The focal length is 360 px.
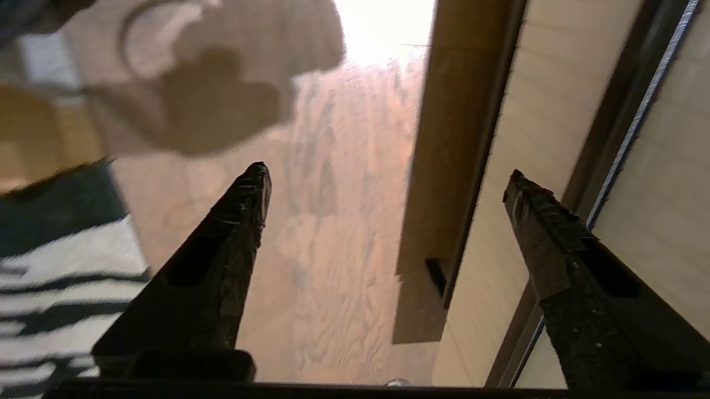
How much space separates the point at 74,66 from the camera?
38.5 cm

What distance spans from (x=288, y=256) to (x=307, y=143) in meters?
0.193

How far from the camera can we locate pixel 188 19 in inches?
14.88

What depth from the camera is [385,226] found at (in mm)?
558

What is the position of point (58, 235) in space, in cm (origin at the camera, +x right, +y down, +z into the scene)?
(-40.8, 4.7, 48.5)

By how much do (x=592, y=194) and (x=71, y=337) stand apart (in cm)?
74.9

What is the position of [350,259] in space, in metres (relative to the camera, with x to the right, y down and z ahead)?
(-0.011, 0.094, 0.583)

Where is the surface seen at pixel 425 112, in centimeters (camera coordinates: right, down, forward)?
(8.9, -11.6, 46.6)

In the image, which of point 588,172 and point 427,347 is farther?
point 427,347

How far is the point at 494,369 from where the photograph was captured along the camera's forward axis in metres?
0.337

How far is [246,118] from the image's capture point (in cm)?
44.1

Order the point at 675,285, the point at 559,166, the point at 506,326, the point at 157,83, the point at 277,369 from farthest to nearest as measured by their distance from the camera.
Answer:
1. the point at 277,369
2. the point at 157,83
3. the point at 506,326
4. the point at 559,166
5. the point at 675,285

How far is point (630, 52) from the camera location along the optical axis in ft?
0.614

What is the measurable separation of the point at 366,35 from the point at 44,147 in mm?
405

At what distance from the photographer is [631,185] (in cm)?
20.2

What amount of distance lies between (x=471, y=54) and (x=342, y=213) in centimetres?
27.4

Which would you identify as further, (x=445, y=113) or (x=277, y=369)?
(x=277, y=369)

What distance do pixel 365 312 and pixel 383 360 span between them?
155mm

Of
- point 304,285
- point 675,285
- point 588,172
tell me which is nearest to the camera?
point 675,285

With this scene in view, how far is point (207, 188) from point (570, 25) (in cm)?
43.4

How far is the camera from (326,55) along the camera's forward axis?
415 mm

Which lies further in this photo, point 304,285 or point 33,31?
point 304,285

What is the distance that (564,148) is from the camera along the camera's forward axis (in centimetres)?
25.7
